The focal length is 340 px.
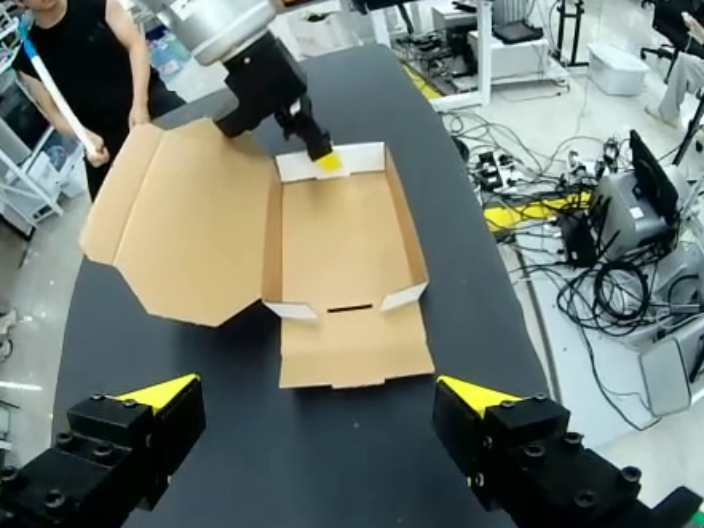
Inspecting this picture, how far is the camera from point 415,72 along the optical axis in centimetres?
178.2

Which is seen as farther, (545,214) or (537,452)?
(545,214)

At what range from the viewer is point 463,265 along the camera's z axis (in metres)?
0.345

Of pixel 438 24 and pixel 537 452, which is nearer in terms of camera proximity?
pixel 537 452

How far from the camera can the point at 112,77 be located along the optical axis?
2.720 ft

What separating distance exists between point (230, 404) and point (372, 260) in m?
0.219

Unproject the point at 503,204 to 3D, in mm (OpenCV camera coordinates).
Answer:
(599, -228, 1220)

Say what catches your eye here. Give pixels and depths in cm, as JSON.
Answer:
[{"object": "box", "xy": [342, 248], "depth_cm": 37.6}]

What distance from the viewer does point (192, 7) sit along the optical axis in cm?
20.7

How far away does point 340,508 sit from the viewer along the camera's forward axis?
24.9cm

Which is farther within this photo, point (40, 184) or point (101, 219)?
point (40, 184)

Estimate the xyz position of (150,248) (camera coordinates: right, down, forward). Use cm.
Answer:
(-17.1, -1.4, 25.2)

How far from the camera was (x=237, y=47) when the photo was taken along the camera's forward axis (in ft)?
0.827

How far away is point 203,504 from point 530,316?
1.024m

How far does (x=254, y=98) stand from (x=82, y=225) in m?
2.497

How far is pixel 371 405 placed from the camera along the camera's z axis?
295mm

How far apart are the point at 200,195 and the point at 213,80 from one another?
293.0cm

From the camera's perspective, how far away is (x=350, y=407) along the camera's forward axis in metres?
0.298
